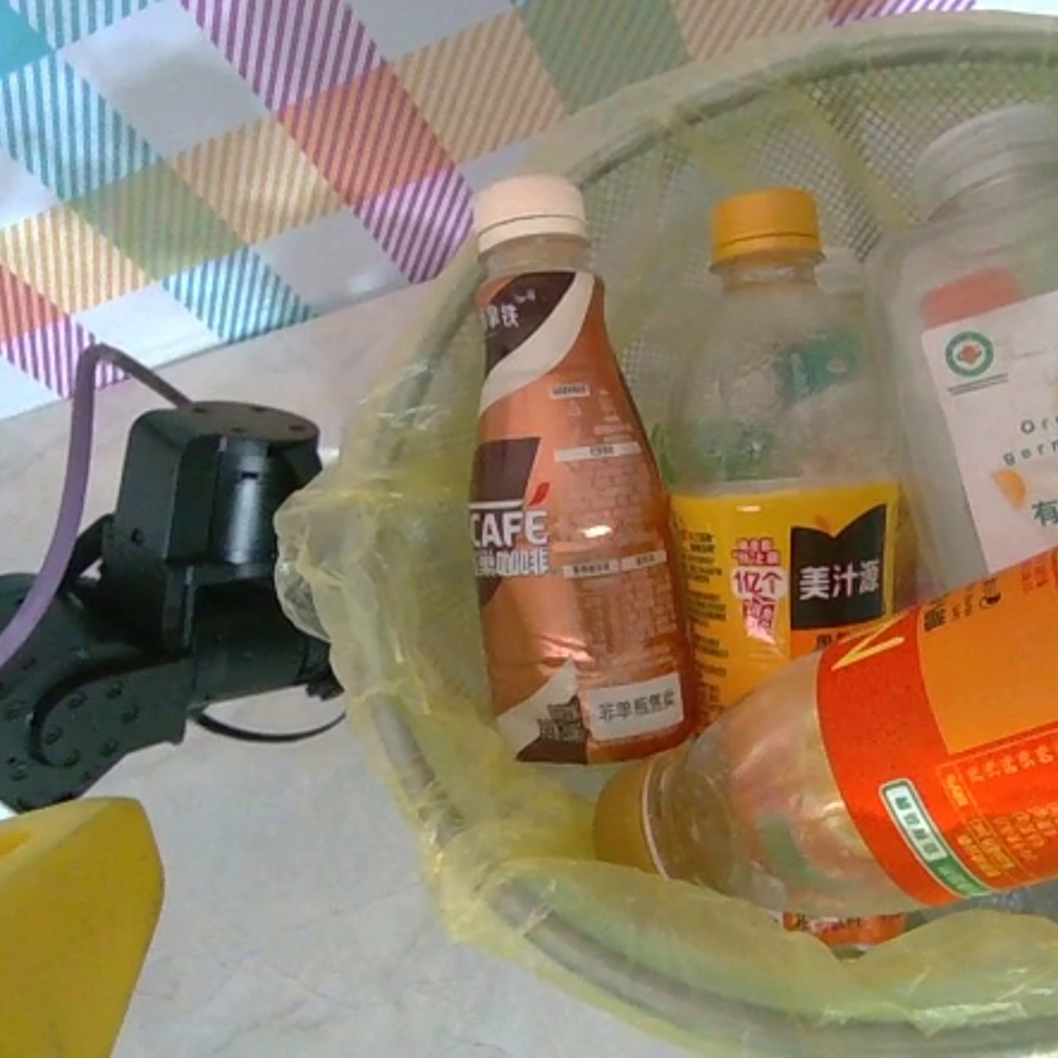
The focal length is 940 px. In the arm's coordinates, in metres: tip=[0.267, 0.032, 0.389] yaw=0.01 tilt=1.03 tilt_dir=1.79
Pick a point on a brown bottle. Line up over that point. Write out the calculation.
Brown bottle: pixel (588, 665)
Going straight down, the gripper lands at: (797, 937)
Gap right in the image ~ -0.051 m
Gap up in the image ~ 0.069 m
Image right, in the arm's axes = (cos(yaw), sin(yaw)) = (cos(0.01), sin(0.01)) = (1.000, 0.010)
Image up, in the arm's axes = (-sin(yaw), cos(yaw)) = (-0.010, 1.000)
Move = gap right * image right + gap up * image up = -0.051 * (1.000, 0.010) + 0.069 * (-0.010, 1.000) = (-0.052, 0.068) m
Goal = tip + move = (0.267, 0.032) + (-0.052, 0.068) = (0.215, 0.100) m
Length of the move = sqrt((-0.052)**2 + 0.068**2) = 0.086 m
Lined up before moving (within 0.02 m)? 0.086 >= 0.02, so no
